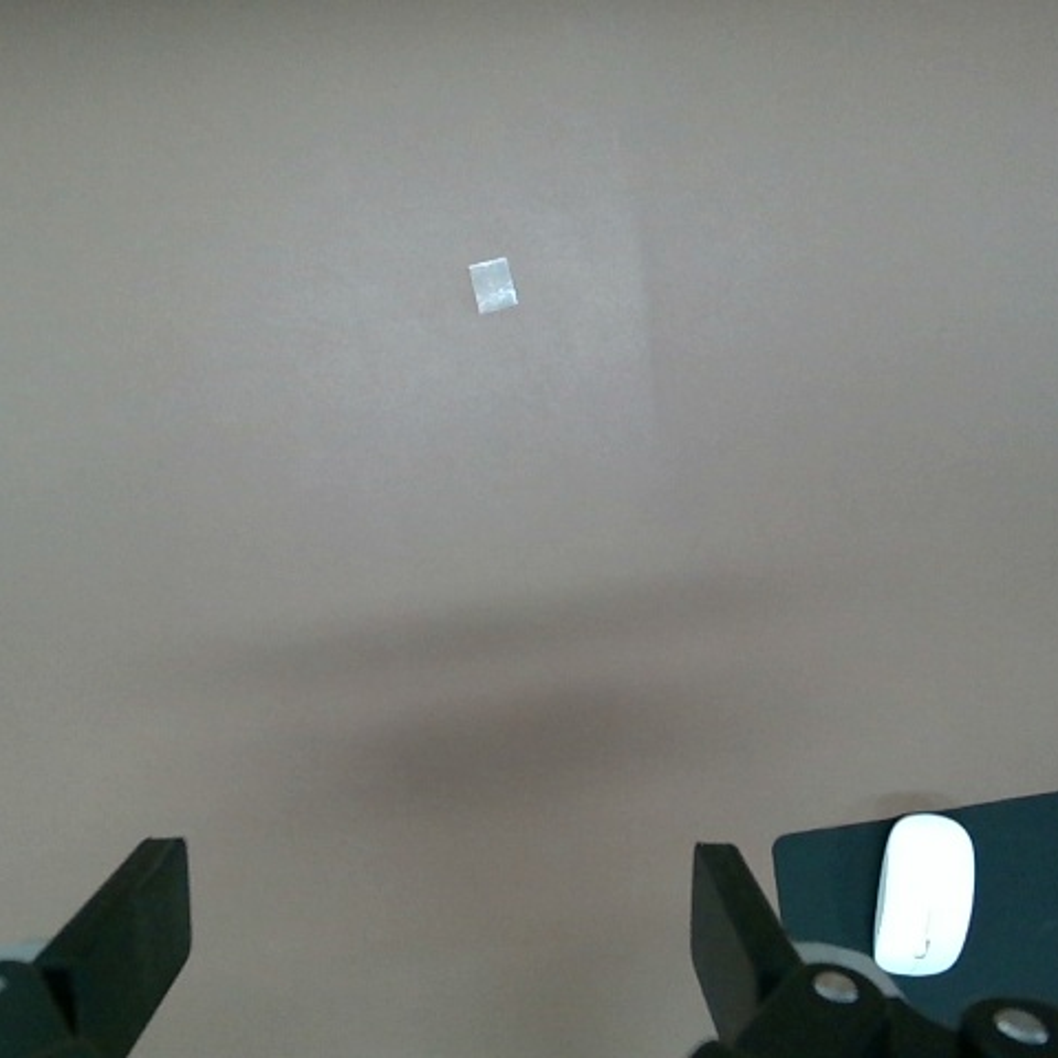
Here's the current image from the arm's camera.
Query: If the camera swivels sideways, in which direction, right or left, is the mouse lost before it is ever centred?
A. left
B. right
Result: A
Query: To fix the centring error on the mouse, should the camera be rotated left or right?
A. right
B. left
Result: A
